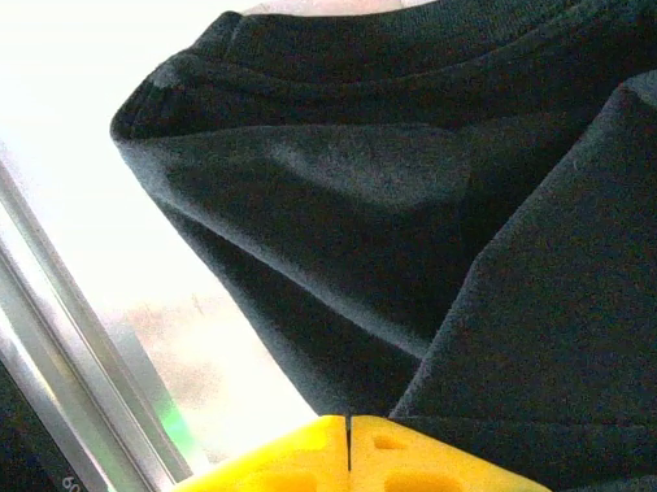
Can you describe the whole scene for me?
A dark, folded piece of clothing fills most of the view, resting on a bright whitish surface. Shiny silver metal strips run diagonally along the left side. The yellow tips of the gripper poke in at the bottom, close to the fabric.
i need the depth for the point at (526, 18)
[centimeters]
14.7 centimetres.
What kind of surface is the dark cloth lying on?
It's lying on a very bright, whitish surface that looks washed out by the light.
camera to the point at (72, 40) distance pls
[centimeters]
16.7 centimetres.
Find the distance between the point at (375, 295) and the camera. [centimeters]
14.4 centimetres.
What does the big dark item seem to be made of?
It seems to be made of a soft, knitted fabric.
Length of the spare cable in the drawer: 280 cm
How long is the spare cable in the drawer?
280 cm
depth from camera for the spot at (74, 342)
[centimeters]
19.2 centimetres.
